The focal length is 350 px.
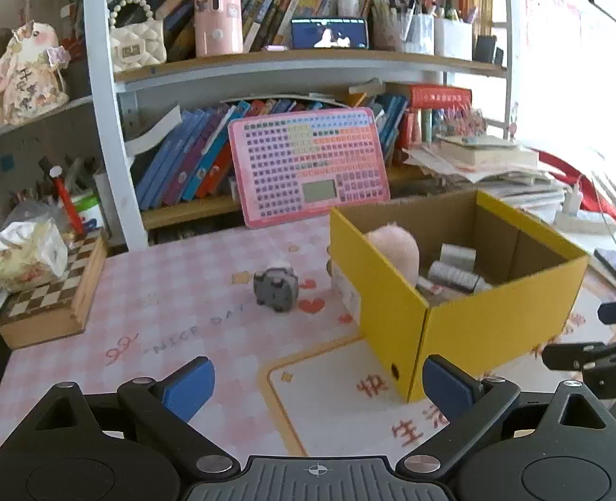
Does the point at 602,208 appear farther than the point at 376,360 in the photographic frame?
Yes

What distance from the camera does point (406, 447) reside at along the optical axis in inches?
10.50

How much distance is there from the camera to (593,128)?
1.36 m

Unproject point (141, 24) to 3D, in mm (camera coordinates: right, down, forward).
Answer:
(-297, -405, 485)

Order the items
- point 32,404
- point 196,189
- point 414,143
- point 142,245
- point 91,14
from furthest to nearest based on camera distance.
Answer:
point 414,143 → point 196,189 → point 142,245 → point 91,14 → point 32,404

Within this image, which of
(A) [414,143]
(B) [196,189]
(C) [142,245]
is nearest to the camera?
(C) [142,245]

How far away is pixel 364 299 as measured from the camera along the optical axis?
375 mm

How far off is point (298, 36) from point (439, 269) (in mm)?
519

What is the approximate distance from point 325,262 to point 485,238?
0.830 ft

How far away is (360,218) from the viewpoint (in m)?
0.45

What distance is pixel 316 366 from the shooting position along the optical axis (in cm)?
36.6

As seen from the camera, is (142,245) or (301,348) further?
(142,245)

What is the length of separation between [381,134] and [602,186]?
114.9cm

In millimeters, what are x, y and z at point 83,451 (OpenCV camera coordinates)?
(-47, 40, 53)

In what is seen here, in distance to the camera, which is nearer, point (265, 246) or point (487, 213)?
point (487, 213)

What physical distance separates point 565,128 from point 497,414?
181.9 cm

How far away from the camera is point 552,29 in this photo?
1054mm

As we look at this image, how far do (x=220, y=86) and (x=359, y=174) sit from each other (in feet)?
1.34

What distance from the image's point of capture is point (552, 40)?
1.08 meters

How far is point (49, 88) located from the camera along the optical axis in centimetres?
45.2

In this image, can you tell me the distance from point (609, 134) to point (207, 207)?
2156 mm

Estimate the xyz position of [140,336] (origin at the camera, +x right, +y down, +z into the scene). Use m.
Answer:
(-0.221, 0.109, 0.418)

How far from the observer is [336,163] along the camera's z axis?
72.5 centimetres
